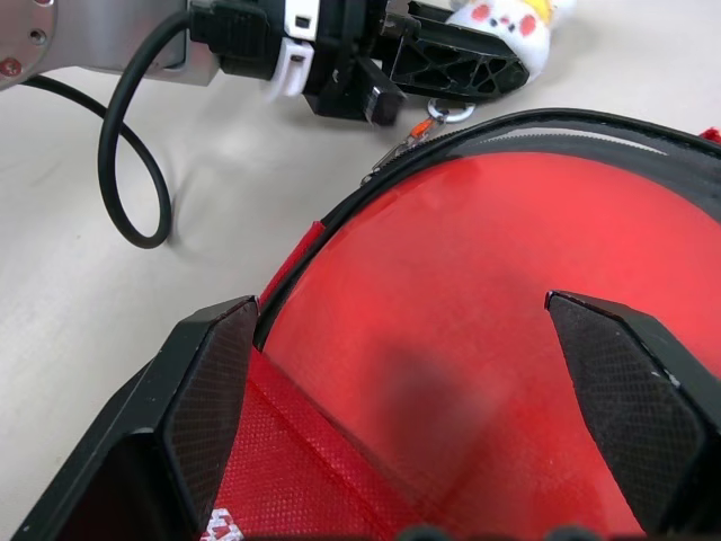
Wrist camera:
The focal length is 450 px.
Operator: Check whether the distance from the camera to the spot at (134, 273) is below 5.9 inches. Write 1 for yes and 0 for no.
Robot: 0
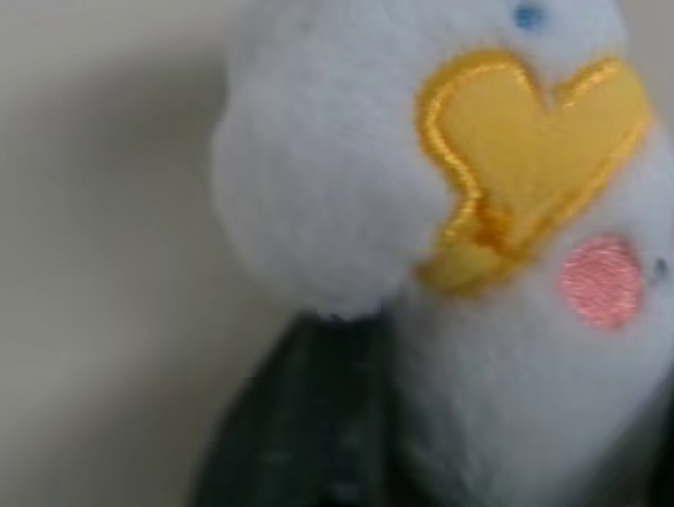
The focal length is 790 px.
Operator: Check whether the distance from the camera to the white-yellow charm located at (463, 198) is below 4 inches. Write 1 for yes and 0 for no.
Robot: 1
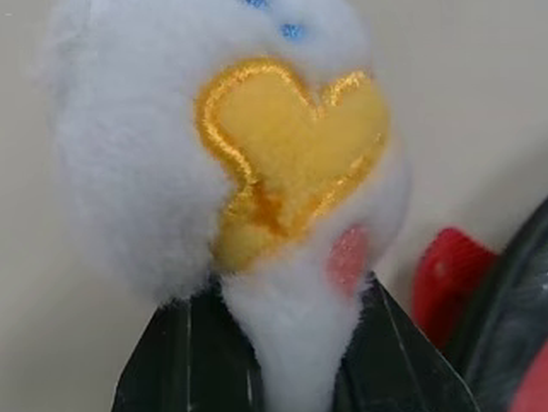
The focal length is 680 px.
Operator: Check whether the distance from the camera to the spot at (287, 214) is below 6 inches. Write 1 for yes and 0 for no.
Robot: 1
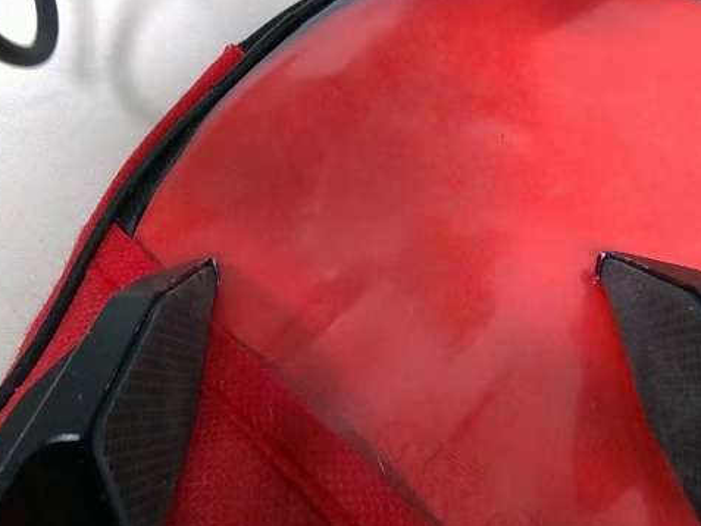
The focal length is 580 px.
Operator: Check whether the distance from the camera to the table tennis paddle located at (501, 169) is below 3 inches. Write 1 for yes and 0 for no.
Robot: 0
